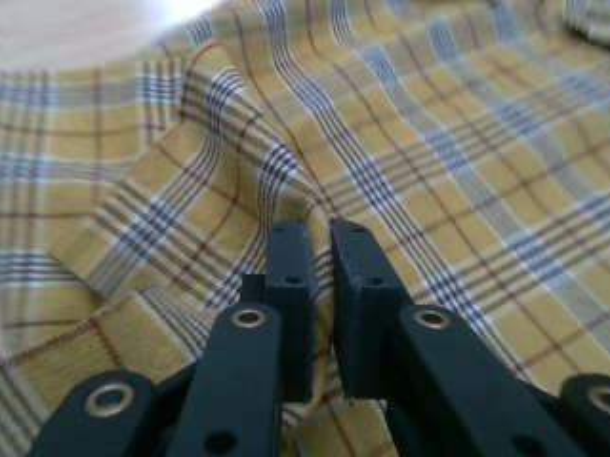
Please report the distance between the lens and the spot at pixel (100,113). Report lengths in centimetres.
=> 13.3
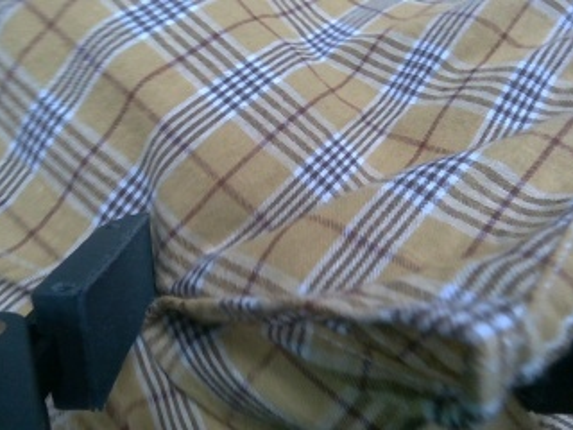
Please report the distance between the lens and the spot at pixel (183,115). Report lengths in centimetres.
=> 11.8
